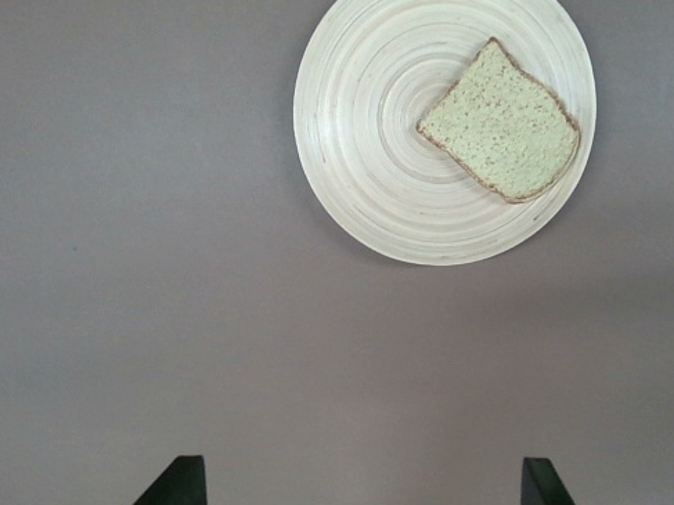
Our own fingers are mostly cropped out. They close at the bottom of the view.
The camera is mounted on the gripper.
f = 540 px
Q: Which way should you move, and how far in each direction, so you point directly at the bread at (x=501, y=123) (centimeters)? Just the number. Count right and up as positive.
A: +11.4, +19.2
Q: Along the approach axis only, how far from the fingertips to the bread at (x=501, y=123) (centimeters)? Just the number.
A: 39.0
